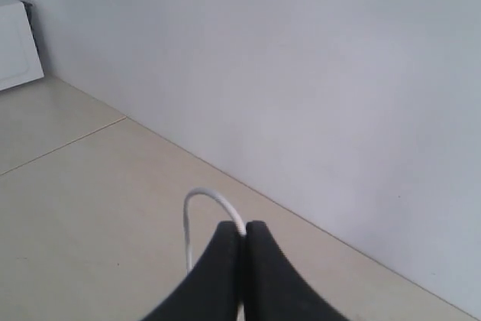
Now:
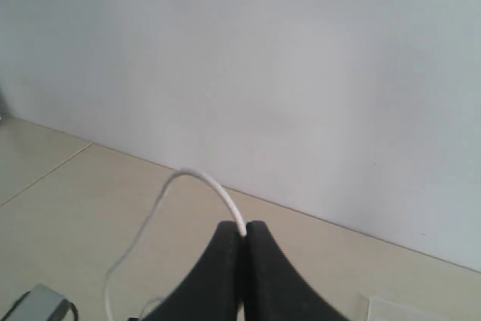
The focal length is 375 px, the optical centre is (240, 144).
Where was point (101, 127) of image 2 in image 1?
[138, 104]
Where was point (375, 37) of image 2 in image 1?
[428, 78]
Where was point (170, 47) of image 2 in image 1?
[224, 44]
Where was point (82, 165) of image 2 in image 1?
[114, 136]
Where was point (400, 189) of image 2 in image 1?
[419, 225]
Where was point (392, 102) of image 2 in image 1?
[430, 142]
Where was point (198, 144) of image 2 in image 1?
[229, 141]
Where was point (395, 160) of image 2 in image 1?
[421, 197]
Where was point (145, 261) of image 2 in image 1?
[160, 241]
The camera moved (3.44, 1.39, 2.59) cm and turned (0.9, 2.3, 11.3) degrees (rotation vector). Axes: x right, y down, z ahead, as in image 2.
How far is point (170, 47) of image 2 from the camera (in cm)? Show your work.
In image 1: (224, 44)
Lens distortion: small
Corrected for the turn = (224, 44) rotated by (-0.9, -2.3, -11.3) degrees = (190, 56)
Disparity in x = 190 - 170 = 20 px
Pixels from centre = 190 - 240 = -50 px
Depth = (focal length * move right - pixels from centre * move ahead) / disparity = (375 * 3.44 - (-50) * 2.59) / 20 = (1290 - (-129.5)) / 20 = 1419.5 / 20 = 71.0 cm
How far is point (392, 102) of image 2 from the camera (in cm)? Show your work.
In image 1: (430, 142)
Lens distortion: small
Corrected for the turn = (430, 142) rotated by (-0.9, -2.3, -11.3) degrees = (408, 113)
Disparity in x = 408 - 392 = 16 px
Pixels from centre = 408 - 240 = 168 px
Depth = (focal length * move right - pixels from centre * move ahead) / disparity = (375 * 3.44 - 168 * 2.59) / 16 = (1290 - 435.12) / 16 = 854.88 / 16 = 53.4 cm
